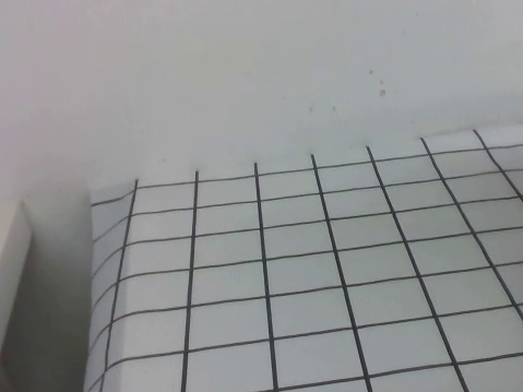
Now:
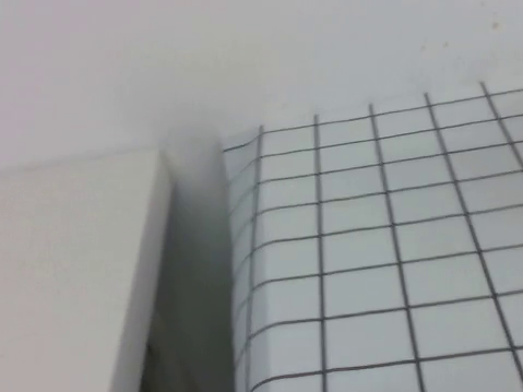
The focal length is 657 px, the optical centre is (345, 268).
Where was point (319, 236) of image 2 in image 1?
[187, 307]
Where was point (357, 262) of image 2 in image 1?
[226, 336]
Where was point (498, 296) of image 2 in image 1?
[369, 377]
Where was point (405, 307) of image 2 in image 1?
[272, 388]
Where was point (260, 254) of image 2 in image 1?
[120, 325]
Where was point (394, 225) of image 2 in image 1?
[269, 296]
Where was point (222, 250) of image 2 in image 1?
[93, 307]
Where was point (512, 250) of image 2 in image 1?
[386, 326]
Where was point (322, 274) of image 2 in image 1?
[187, 349]
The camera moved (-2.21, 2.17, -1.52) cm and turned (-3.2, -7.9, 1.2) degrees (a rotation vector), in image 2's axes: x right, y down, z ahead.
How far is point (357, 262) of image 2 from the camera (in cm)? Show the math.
Same point in image 1: (226, 336)
Lens distortion: small
Without the rotation = (226, 336) rotated by (3.2, 7.9, -1.2) degrees = (319, 300)
Parallax in x = 319 - 357 = -38 px
Pixels from centre = 319 - 345 = -26 px
Depth = (focal length * move right - pixels from centre * move ahead) / parallax = (657 * (-2.21) - (-26) * (-1.52)) / (-38) = (-1451.97 - 39.52) / (-38) = -1491.49 / (-38) = 39.2 cm
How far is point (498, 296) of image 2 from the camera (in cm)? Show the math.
Same point in image 1: (369, 377)
Lens distortion: small
Without the rotation = (369, 377) rotated by (3.2, 7.9, -1.2) degrees = (462, 339)
Parallax in y = 339 - 296 = 43 px
Pixels from centre = 339 - 268 = 71 px
Depth = (focal length * move down - pixels from centre * move ahead) / parallax = (657 * 2.17 - 71 * (-1.52)) / 43 = (1425.69 - (-107.92)) / 43 = 1533.61 / 43 = 35.7 cm
